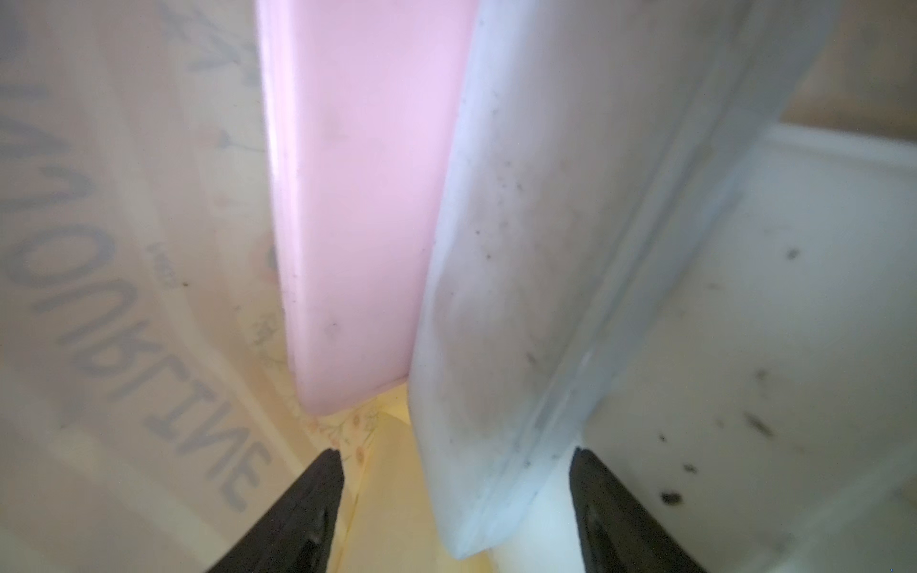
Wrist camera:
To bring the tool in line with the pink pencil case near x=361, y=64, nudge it left.
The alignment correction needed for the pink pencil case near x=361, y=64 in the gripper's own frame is 2.8 centimetres to the left and 9.9 centimetres up.
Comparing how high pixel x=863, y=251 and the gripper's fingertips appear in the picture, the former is higher.
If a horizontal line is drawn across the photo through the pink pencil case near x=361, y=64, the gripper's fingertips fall below it.
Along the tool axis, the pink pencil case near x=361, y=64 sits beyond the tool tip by 4.5 centimetres.
